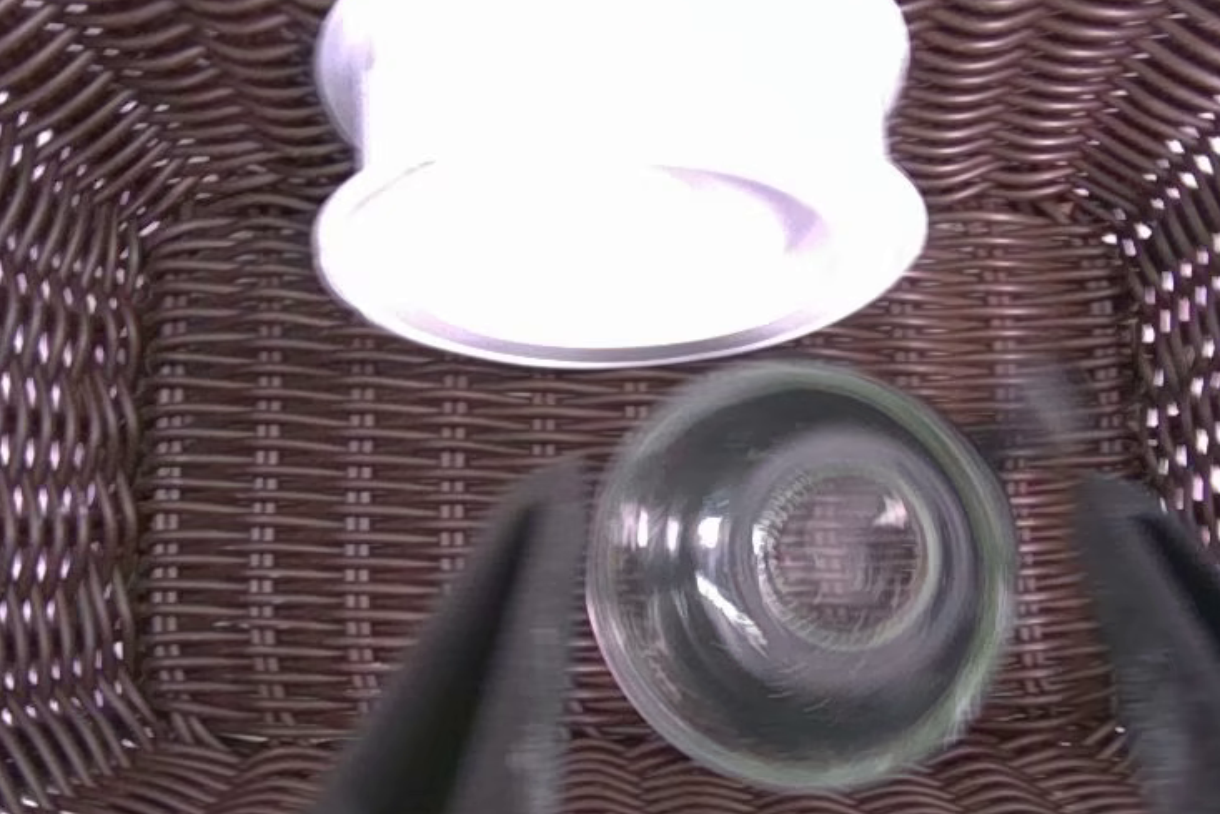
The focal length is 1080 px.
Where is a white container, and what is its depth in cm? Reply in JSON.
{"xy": [628, 202], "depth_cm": 18.7}
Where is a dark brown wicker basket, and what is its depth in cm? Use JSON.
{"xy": [87, 493], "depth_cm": 22.7}
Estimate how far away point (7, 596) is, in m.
0.21
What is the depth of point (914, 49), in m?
0.21
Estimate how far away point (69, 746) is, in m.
0.21
